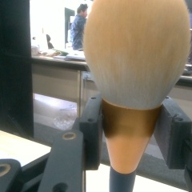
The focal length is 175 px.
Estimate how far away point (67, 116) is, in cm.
215.0
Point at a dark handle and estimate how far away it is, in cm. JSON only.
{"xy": [121, 182], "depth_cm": 11.0}
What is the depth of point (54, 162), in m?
0.055
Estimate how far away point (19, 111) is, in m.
1.372
